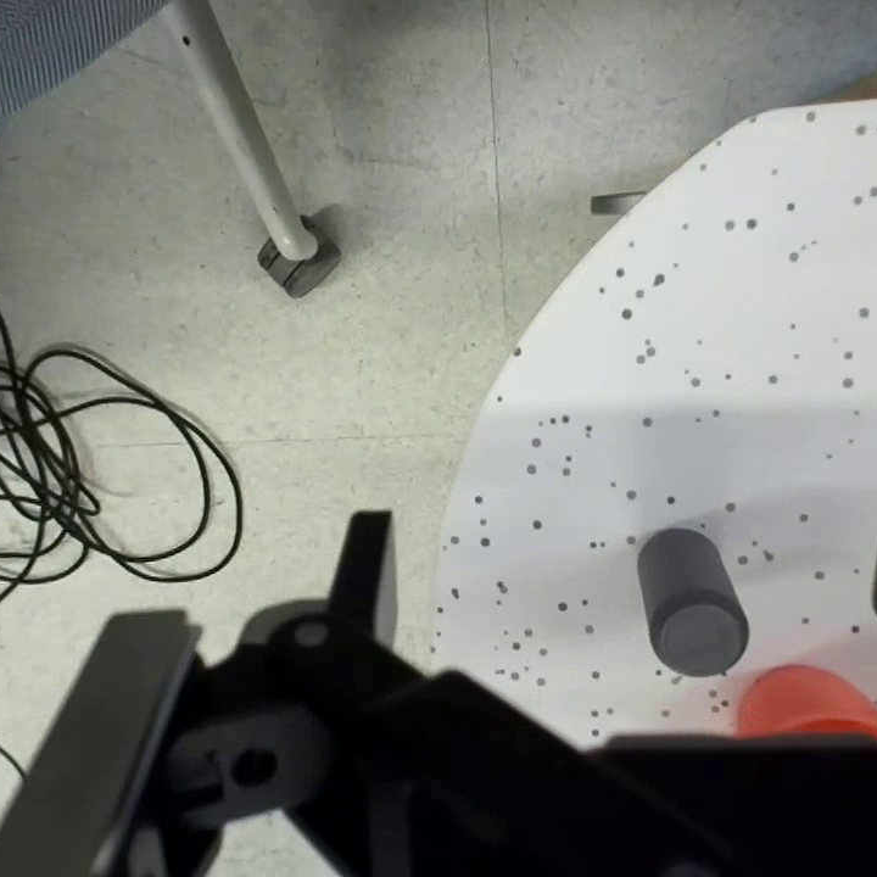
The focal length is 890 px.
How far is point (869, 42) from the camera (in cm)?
76.1
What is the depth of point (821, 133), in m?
0.264
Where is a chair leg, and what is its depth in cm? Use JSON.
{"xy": [297, 257], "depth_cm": 79.1}
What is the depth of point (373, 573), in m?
0.129
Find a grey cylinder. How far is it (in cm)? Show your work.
Position in the image: (698, 625)
Edges: (646, 610), (734, 593)
Span in pixels = √((734 - 646)² + (610 - 593)²) = 90 px
Physical span ≈ 2.5 cm
Distance = focal length · physical span / span in pixels = 890 · 2.5 / 90 = 24.7 cm
